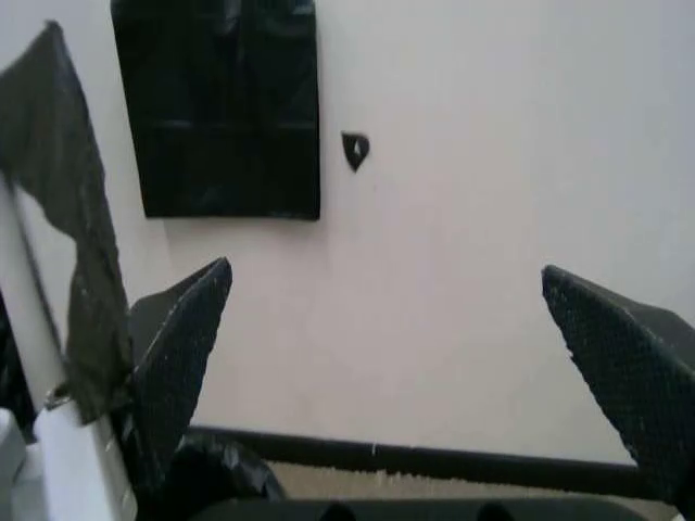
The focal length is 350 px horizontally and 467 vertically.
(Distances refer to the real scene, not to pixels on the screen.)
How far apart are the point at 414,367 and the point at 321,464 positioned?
0.836 ft

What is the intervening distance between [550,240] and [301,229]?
40.9 cm

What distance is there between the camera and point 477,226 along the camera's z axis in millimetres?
572

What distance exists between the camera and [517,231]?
1.859ft

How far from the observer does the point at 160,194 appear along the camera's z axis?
588 millimetres

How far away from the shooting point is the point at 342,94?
21.51 inches

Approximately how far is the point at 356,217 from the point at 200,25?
32.3cm

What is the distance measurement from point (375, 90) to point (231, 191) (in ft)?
0.862

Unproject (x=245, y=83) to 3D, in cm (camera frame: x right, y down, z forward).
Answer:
(-15.1, -20.8, 53.5)

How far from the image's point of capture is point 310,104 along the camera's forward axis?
532 millimetres

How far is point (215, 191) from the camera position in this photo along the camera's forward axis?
0.588 m

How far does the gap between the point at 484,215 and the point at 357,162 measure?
21.5 cm

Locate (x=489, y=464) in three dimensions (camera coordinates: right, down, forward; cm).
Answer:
(28.1, 29.0, 68.1)

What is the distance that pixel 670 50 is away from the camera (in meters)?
0.480

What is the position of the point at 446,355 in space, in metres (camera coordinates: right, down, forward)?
(0.185, 0.123, 0.638)

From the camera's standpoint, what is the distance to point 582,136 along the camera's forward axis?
51.9cm

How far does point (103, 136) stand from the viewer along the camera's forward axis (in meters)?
0.608

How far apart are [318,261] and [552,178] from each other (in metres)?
0.387
